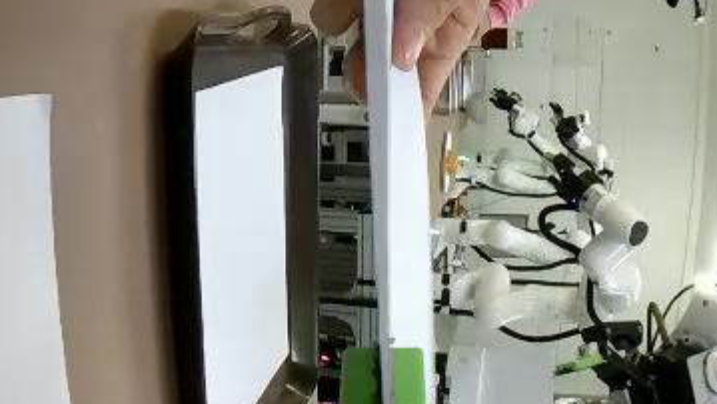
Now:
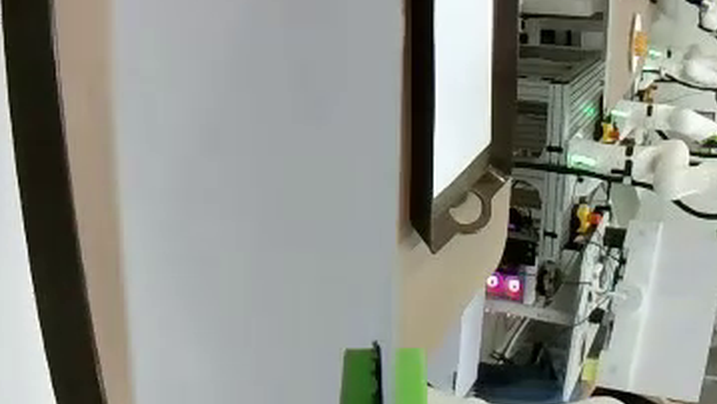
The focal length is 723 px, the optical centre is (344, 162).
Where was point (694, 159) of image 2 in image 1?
[514, 279]
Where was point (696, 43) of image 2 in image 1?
[506, 147]
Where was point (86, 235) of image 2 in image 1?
out of view
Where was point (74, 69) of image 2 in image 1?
out of view
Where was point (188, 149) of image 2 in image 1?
out of view
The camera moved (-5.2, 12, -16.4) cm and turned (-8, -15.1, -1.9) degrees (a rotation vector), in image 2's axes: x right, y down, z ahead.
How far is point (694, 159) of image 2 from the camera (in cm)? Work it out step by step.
In image 1: (514, 279)
Lens distortion: too large to triangulate
Estimated depth ≈ 235.4 cm
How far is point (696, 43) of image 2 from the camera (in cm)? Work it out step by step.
In image 1: (506, 147)
Lens distortion: too large to triangulate
Estimated depth ≈ 433.3 cm
